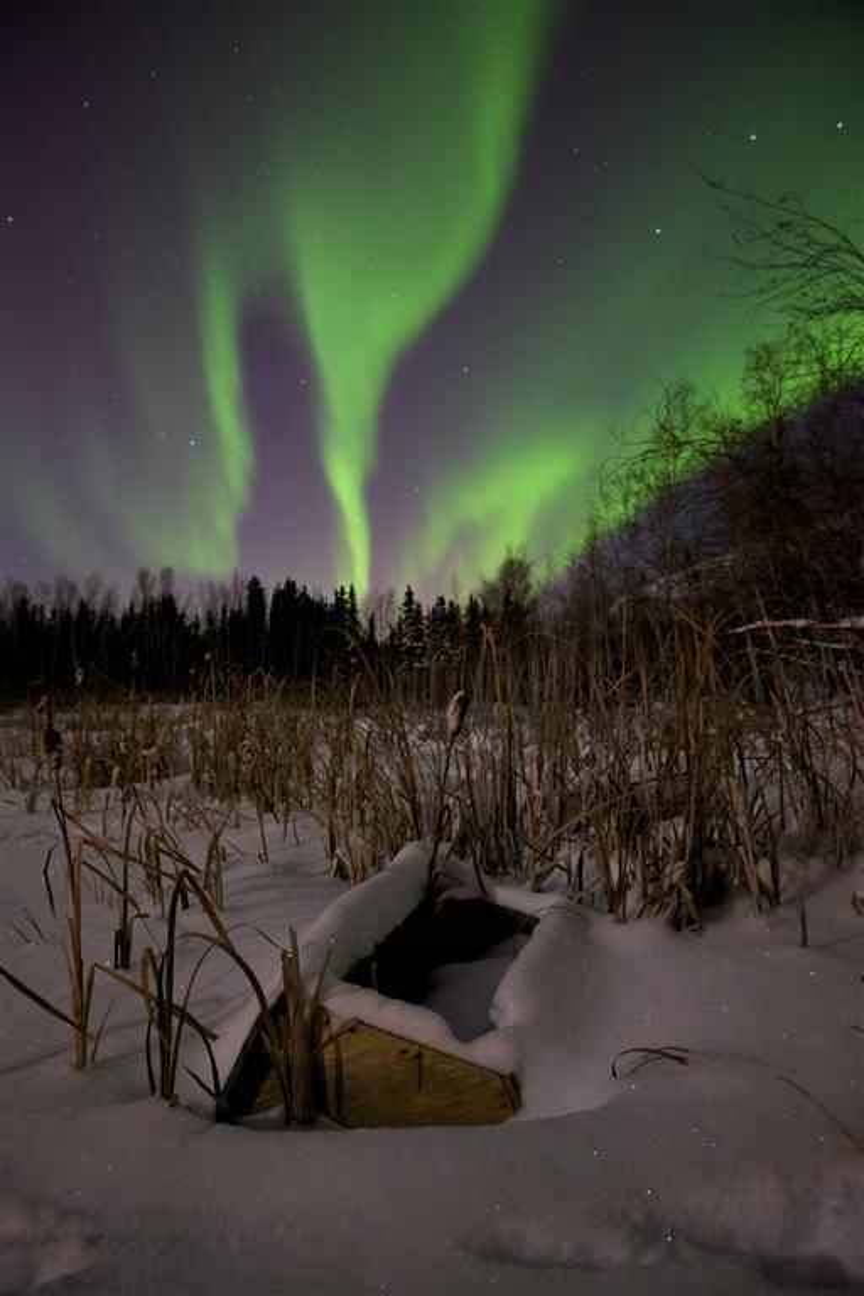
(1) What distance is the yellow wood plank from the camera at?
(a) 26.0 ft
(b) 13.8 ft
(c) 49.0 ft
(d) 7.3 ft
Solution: d
